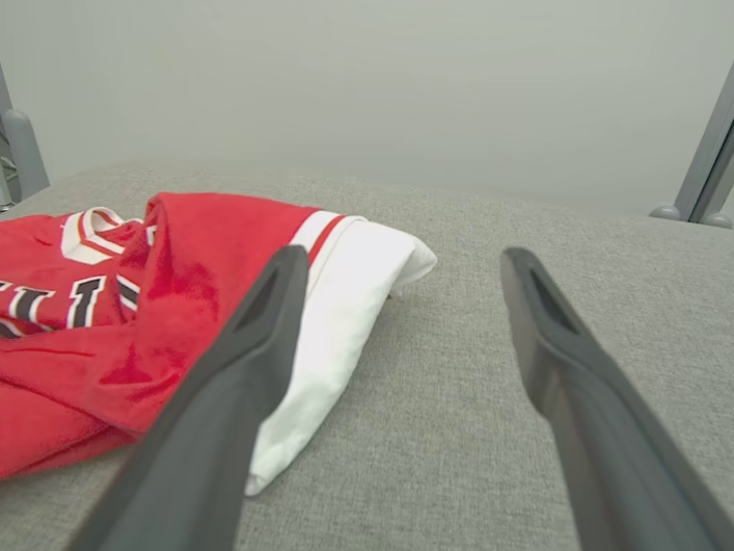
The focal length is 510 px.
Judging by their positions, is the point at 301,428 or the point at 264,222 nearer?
the point at 301,428

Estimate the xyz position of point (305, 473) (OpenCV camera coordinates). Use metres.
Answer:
(-0.022, 0.073, 0.197)

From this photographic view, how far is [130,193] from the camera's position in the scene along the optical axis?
15.15 inches

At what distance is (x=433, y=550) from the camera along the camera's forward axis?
175mm

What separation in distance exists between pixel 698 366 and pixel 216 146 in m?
0.672

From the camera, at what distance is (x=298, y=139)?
70.8cm

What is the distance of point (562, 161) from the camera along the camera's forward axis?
64.0 centimetres

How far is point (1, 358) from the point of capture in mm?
199

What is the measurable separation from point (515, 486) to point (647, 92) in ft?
1.822

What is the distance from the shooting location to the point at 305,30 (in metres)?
0.617

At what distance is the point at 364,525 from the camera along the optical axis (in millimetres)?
182

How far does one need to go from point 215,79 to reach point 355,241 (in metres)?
0.563

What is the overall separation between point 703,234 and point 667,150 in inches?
11.83

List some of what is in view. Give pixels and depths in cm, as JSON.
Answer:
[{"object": "garment", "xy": [18, 357], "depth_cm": 19.8}]

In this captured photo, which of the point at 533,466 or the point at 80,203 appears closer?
the point at 533,466

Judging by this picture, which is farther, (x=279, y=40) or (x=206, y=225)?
(x=279, y=40)

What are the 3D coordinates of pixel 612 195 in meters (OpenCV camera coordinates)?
(0.330, -0.105, 0.652)

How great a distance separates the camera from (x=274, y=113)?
2.274 feet
